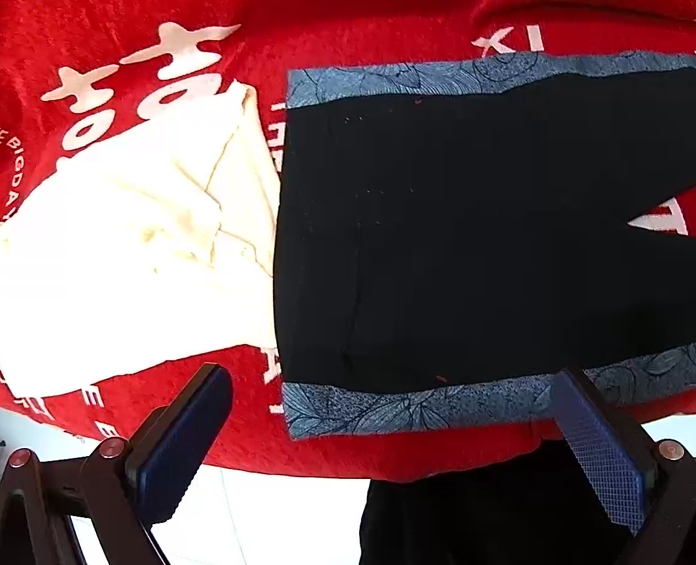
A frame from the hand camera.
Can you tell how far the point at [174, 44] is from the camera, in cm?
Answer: 39.5 cm.
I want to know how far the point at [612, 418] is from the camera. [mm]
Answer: 73 mm.
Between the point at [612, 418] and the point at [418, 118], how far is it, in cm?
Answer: 31.8 cm.
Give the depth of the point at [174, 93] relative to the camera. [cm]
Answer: 41.9 cm.
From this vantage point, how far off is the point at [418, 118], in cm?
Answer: 33.0 cm.
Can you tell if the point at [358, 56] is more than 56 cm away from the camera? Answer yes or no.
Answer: No.
